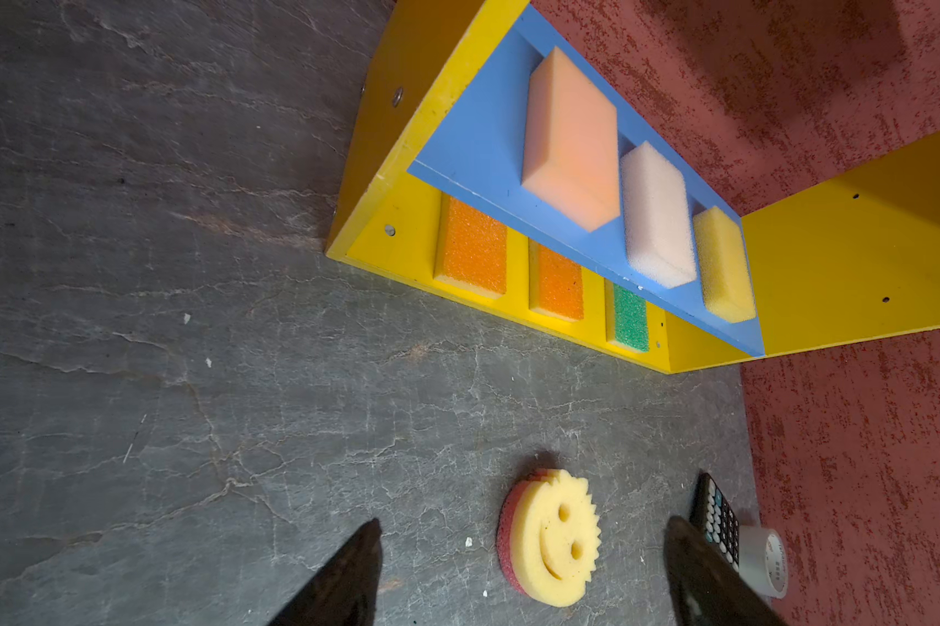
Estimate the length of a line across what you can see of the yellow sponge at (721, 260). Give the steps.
Physical size ≈ 12.3 cm
Opposite edges: (712, 207), (733, 322)
Size in the image = sqrt((733 - 712)^2 + (322 - 207)^2) = 117 px
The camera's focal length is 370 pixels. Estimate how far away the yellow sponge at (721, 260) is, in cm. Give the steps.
Distance from the camera = focal length * physical size / size in the image = 370 * 12.3 / 117 = 38.9 cm
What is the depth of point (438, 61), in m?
0.162
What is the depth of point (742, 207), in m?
0.702
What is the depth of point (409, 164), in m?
0.203
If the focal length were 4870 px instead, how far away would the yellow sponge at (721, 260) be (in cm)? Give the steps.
Distance from the camera = focal length * physical size / size in the image = 4870 * 12.3 / 117 = 512.0 cm
